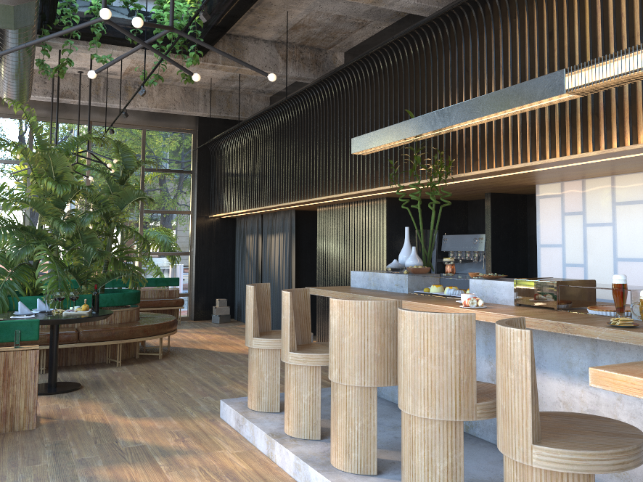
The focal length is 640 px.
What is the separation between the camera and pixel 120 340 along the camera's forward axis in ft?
26.2

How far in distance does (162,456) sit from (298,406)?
1002 millimetres

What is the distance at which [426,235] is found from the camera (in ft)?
18.0

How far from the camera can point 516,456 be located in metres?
2.36

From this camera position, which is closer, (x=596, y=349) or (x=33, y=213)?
(x=596, y=349)

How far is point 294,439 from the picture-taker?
4.41 metres

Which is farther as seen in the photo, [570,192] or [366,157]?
[366,157]

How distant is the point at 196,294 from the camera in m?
13.0

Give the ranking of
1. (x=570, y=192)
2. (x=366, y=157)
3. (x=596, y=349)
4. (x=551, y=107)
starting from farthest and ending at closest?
(x=366, y=157) → (x=570, y=192) → (x=551, y=107) → (x=596, y=349)

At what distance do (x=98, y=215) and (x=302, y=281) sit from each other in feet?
11.3

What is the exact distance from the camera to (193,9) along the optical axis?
7257 millimetres

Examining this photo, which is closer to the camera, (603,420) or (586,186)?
(603,420)

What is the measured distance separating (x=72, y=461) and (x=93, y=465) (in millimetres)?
197

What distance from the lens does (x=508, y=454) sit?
241cm

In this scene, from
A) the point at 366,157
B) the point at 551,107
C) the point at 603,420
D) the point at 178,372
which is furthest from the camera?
the point at 178,372

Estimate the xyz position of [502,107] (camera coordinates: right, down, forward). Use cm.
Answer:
(119, -88, 411)

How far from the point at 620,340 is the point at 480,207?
5268mm

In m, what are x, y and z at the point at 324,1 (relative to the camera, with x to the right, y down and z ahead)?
(0.02, -2.95, 7.79)

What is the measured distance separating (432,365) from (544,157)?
233cm

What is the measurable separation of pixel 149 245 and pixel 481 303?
6383 millimetres

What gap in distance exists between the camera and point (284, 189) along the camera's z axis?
9385mm

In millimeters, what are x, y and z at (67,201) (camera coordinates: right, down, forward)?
(-3285, -525, 8640)

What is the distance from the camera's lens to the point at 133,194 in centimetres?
891
